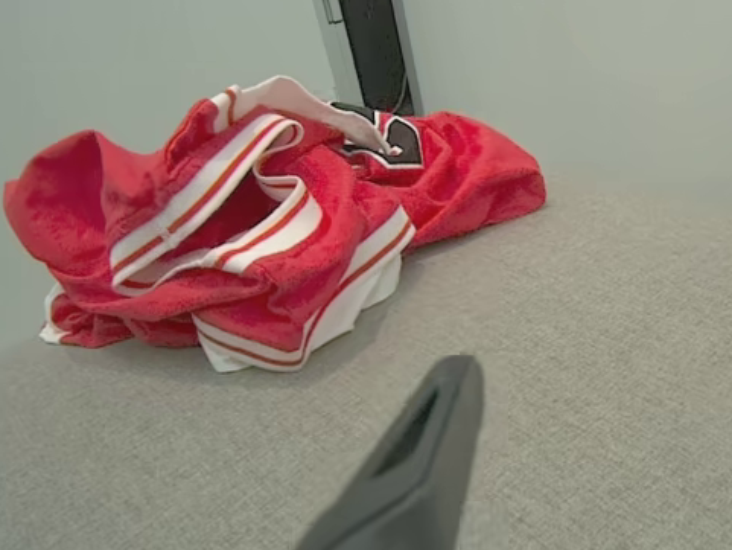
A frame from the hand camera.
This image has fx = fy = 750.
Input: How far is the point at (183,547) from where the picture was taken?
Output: Close to 29.6 cm.
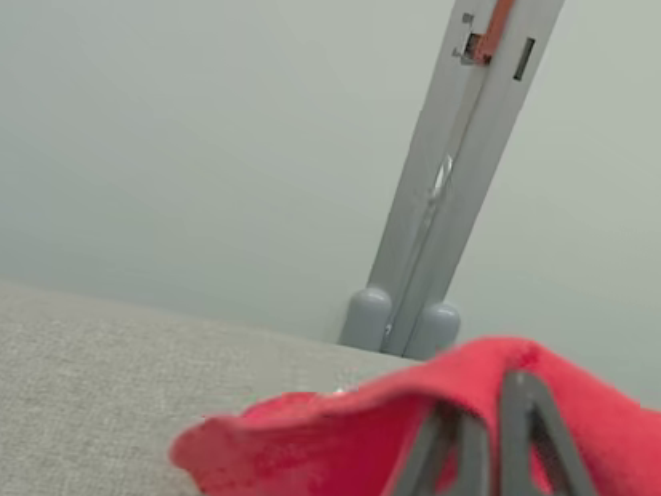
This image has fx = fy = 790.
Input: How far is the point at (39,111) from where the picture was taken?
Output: Close to 66.5 cm.
